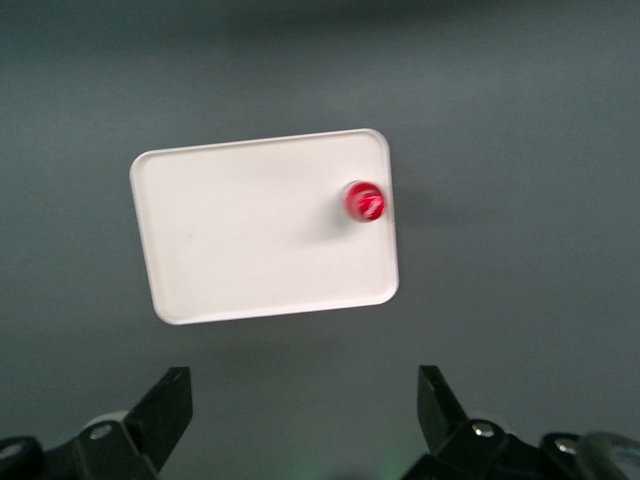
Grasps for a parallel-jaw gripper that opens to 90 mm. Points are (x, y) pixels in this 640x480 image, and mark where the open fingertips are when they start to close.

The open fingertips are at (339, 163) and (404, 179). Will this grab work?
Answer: No

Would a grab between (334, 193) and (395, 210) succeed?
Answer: Yes

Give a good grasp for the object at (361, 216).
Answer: [[352, 226], [376, 175]]

